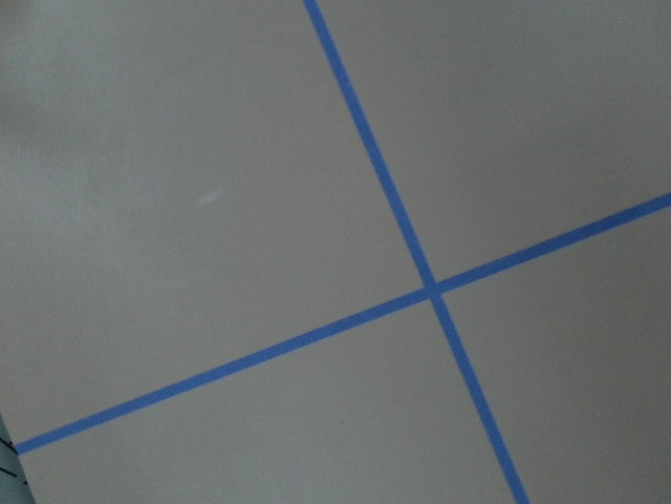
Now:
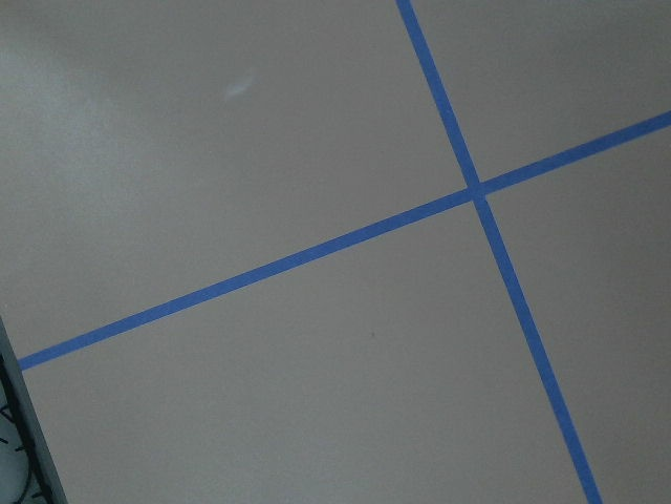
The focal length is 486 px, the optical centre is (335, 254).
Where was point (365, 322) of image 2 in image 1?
[333, 412]
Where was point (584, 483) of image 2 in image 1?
out of view
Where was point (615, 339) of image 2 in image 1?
[566, 427]
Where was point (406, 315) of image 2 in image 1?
[371, 405]
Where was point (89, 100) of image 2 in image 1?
[74, 207]
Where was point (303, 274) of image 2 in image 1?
[275, 368]
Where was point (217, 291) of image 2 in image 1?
[197, 383]
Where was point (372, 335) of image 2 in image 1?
[340, 424]
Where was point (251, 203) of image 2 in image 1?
[225, 302]
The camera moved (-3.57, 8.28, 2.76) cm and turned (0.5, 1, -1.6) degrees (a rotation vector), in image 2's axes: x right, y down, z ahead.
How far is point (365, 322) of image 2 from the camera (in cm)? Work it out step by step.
Match in image 1: (333, 412)
Lens distortion: small
Corrected for the turn = (333, 412) rotated by (-0.5, -1, 1.6) degrees = (320, 417)
Shift in y = 417 - 322 = 95 px
Pixels from centre = 417 - 254 = 163 px
Depth = (focal length * move down - pixels from centre * move ahead) / shift = (486 * 8.28 - 163 * 2.76) / 95 = (4024.08 - 449.88) / 95 = 3574.2 / 95 = 37.6 cm
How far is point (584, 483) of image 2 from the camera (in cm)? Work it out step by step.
Match in image 1: out of view, so can't triangulate
Depth ≈ 36.5 cm
